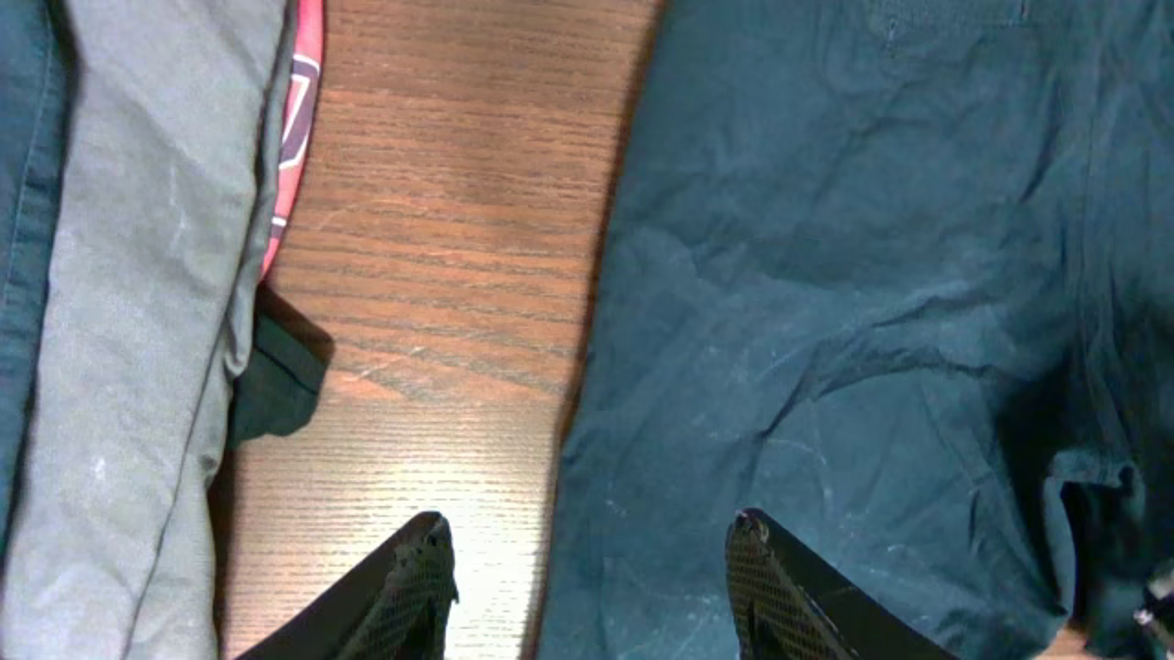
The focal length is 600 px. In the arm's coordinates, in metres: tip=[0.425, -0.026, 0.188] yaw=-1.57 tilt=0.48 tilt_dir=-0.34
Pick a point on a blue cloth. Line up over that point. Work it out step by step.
Blue cloth: at (33, 99)
Where the gripper would land: (520, 398)
Offset right in the picture ≈ -0.178 m
Offset up in the picture ≈ 0.114 m
Picture right, in the arm's axes = (cos(yaw), sin(yaw)) = (cos(-1.57), sin(-1.57)) = (0.001, -1.000)
Picture up, in the arm's axes = (-sin(yaw), cos(yaw)) = (1.000, 0.001)
Move = offset right × picture right + offset up × picture up = -0.178 × (0.001, -1.000) + 0.114 × (1.000, 0.001) = (0.114, 0.178) m
Goal = tip + move = (0.425, -0.026) + (0.114, 0.178) = (0.539, 0.152) m
Length of the move = √(0.114² + 0.178²) = 0.211 m
Lined up before moving (within 0.02 m)? 0.211 ≥ 0.02, so no
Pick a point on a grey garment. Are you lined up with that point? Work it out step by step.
Grey garment: at (177, 55)
Where the gripper would land: (520, 398)
Offset right in the picture ≈ -0.136 m
Offset up in the picture ≈ 0.137 m
Picture right, in the arm's axes = (cos(yaw), sin(yaw)) = (cos(-1.57), sin(-1.57)) = (0.001, -1.000)
Picture up, in the arm's axes = (-sin(yaw), cos(yaw)) = (1.000, 0.001)
Move = offset right × picture right + offset up × picture up = -0.136 × (0.001, -1.000) + 0.137 × (1.000, 0.001) = (0.137, 0.136) m
Goal = tip + move = (0.425, -0.026) + (0.137, 0.136) = (0.562, 0.110) m
Length of the move = √(0.137² + 0.136²) = 0.193 m
Lined up (within 0.02 m)? 0.193 ≥ 0.02, so no
